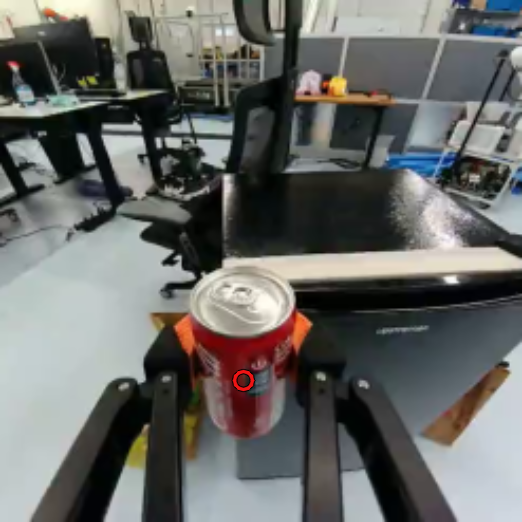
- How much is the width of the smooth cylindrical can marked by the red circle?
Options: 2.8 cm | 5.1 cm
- 5.1 cm
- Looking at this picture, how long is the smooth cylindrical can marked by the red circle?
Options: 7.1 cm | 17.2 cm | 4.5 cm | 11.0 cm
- 11.0 cm
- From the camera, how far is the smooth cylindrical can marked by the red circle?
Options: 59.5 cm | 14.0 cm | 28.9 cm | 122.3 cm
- 14.0 cm
